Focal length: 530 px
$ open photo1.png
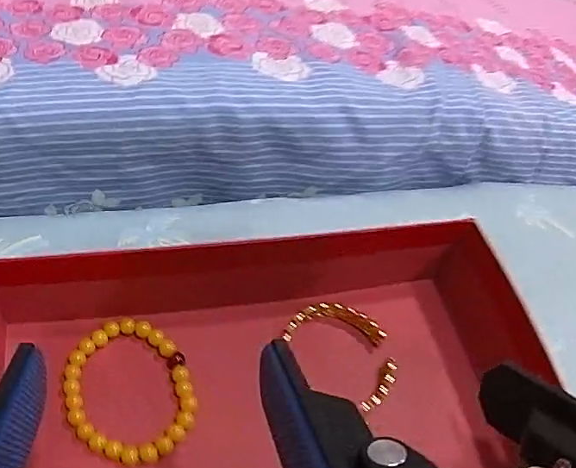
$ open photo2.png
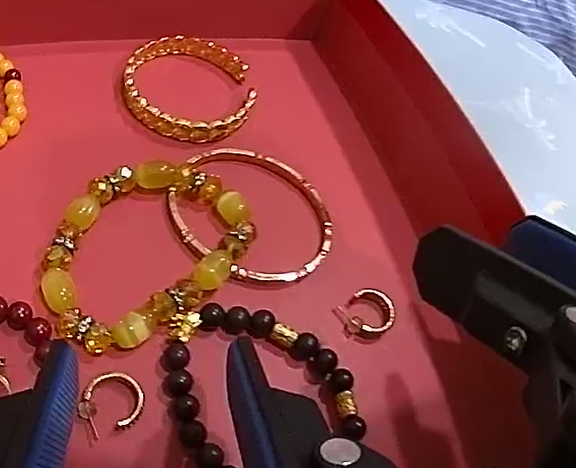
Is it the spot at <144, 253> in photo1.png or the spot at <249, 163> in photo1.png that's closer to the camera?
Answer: spot at <144, 253> in photo1.png
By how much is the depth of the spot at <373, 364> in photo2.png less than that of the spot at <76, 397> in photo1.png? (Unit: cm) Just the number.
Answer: 3.1
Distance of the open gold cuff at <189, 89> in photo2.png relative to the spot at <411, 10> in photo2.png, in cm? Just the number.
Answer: 18.6
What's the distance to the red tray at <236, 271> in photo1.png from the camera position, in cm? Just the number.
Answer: 23.4
